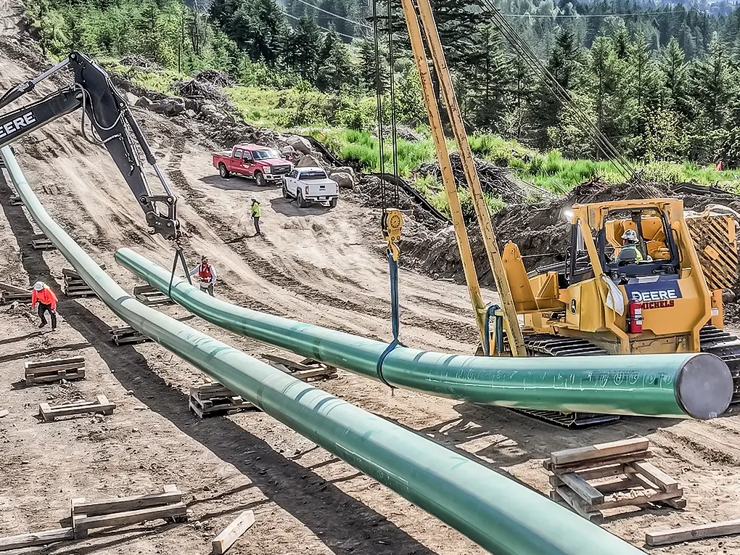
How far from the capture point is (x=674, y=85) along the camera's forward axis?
254 feet

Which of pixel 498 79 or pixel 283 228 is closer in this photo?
pixel 283 228

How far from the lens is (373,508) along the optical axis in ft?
41.9

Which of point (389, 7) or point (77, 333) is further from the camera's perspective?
point (389, 7)

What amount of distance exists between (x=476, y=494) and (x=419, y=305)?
1625 centimetres

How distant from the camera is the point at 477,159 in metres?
44.6

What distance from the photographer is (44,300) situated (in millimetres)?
25774

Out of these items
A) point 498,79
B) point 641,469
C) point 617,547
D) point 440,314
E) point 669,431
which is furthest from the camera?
point 498,79

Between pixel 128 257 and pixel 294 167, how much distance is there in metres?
13.5

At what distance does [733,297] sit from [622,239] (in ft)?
27.1

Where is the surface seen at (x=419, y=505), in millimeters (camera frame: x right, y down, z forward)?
(511, 2321, 10955)

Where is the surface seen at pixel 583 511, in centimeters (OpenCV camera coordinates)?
(244, 267, 1206)

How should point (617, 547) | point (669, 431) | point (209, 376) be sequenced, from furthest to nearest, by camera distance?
point (209, 376) → point (669, 431) → point (617, 547)

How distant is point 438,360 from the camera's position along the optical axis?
14.9 meters

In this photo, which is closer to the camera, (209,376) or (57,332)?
(209,376)

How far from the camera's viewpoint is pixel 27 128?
25301 millimetres

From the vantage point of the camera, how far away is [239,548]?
1194cm

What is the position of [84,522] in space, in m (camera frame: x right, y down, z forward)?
(-3.14, 2.75, 12.56)

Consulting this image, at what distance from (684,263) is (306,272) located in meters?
17.0

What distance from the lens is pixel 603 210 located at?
1571 cm

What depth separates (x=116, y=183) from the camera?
42659 millimetres

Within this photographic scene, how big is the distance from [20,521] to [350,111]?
152 feet

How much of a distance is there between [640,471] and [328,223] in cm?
2470
